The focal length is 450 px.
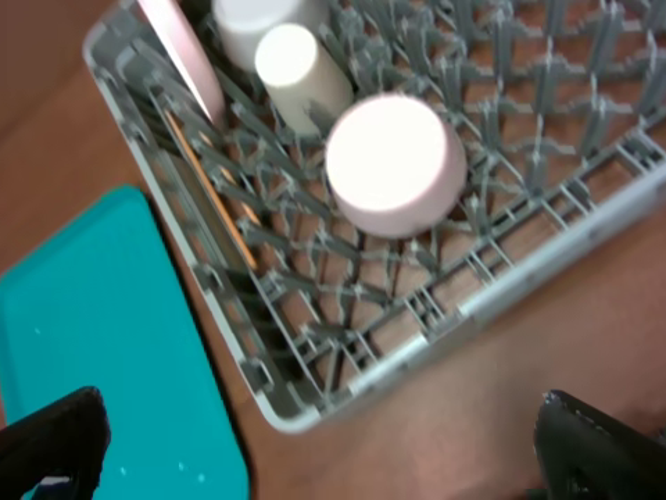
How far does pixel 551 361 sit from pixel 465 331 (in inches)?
3.09

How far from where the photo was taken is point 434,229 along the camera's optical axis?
403 millimetres

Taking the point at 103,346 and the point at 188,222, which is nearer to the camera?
the point at 188,222

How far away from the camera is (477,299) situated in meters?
0.314

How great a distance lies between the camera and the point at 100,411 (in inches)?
3.68

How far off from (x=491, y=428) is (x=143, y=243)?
431 millimetres

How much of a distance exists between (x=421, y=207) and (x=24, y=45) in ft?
1.973

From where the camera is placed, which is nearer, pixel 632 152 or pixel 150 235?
pixel 632 152

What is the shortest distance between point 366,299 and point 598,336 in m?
0.190

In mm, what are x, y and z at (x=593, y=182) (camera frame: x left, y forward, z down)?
(-214, 375, -56)

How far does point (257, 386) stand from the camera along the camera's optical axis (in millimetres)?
354

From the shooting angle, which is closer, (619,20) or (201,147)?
(619,20)

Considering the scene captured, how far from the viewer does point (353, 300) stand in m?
0.435

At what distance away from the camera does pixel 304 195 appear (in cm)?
44.1

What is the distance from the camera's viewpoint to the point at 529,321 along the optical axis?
1.248 feet

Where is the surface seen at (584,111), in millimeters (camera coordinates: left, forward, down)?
(-214, 387, -118)

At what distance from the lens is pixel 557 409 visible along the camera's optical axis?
89 mm

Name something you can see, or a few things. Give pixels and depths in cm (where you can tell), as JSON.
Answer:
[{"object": "round white cup", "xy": [393, 160], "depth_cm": 35.0}, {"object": "large grey plastic dish rack", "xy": [351, 364]}]
